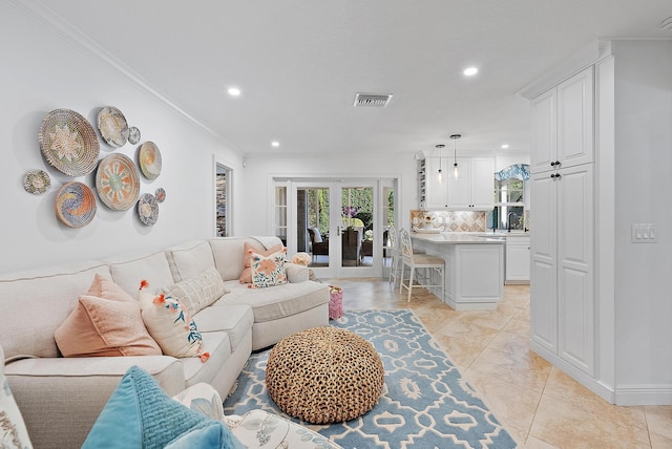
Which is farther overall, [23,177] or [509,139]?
[509,139]

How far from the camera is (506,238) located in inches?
207

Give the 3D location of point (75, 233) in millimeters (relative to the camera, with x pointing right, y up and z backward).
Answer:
(-1665, -57, -1981)

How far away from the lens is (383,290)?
199 inches

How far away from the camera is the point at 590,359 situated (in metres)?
2.15

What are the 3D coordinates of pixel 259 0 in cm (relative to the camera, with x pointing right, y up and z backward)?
(-41, 120, -166)

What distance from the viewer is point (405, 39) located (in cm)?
203

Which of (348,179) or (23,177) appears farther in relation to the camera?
(348,179)

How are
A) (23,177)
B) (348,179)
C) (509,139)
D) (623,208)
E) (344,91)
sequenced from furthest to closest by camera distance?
(348,179) → (509,139) → (344,91) → (623,208) → (23,177)

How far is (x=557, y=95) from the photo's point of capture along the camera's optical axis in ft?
8.03

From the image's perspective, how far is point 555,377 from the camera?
2.34 m

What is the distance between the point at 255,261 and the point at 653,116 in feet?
11.0

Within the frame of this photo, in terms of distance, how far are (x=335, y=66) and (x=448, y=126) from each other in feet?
7.19

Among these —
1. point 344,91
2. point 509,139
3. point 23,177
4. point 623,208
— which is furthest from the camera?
point 509,139

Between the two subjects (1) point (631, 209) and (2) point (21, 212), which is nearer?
(2) point (21, 212)

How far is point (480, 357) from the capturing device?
2.68 m

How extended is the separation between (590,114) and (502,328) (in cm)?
223

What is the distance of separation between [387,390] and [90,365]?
1.73 m

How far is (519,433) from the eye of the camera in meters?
1.74

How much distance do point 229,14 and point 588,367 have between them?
3.26 m

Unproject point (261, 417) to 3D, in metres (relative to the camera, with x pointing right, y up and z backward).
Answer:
(-0.25, -0.66, -1.07)

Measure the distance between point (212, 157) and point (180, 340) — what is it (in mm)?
3078

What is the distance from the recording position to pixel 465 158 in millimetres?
5445
